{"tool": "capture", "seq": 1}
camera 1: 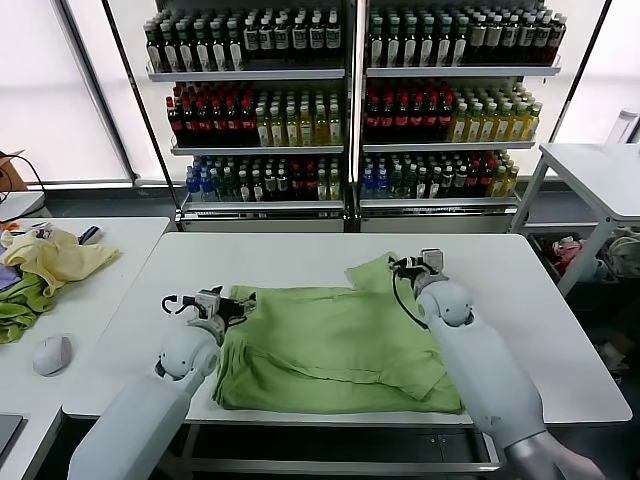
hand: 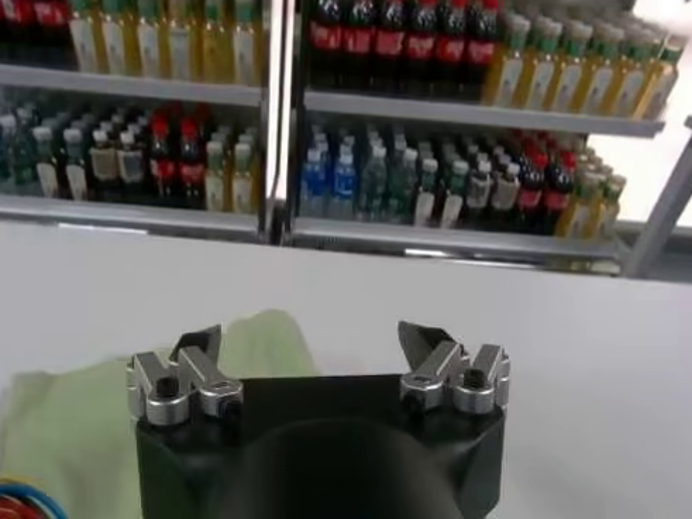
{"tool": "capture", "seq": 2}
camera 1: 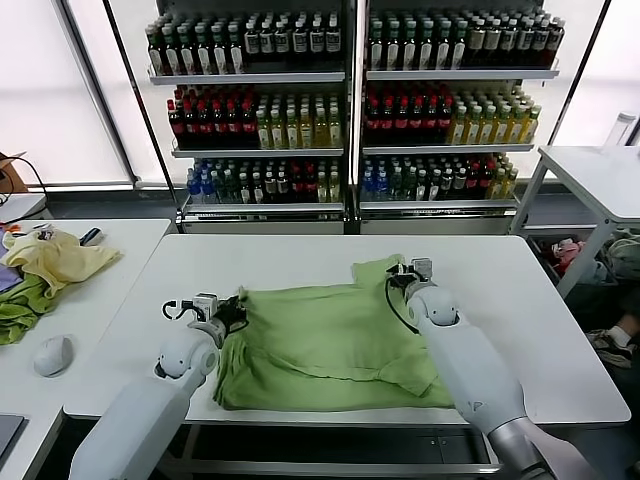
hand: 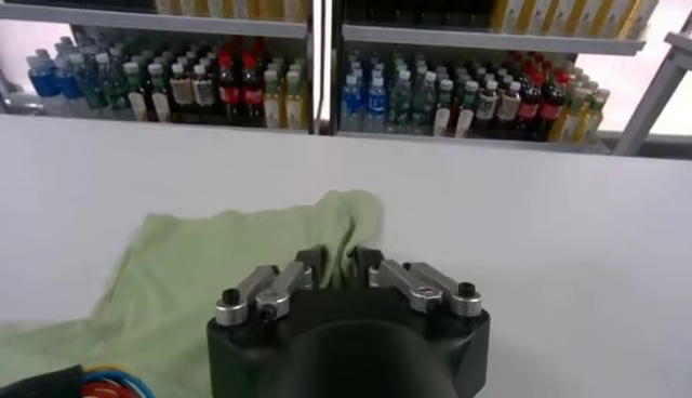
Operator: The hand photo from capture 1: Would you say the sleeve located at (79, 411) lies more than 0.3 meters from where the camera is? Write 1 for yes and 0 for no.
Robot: 0
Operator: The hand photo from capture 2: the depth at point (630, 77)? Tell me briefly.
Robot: Roughly 1.618 meters from the viewpoint.
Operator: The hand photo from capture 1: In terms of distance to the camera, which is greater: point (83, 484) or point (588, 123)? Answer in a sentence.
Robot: Point (588, 123) is further.
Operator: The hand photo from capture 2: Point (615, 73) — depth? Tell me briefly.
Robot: Approximately 1.568 meters.
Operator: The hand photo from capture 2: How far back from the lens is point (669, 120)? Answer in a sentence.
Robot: That's 1.858 meters.
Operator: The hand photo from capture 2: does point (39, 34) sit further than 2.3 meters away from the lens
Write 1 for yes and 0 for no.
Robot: 0
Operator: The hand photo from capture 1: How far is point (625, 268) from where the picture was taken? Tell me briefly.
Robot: 1.197 meters from the camera.
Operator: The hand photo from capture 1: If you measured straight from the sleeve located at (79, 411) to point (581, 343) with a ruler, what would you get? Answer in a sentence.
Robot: They're about 0.333 meters apart.
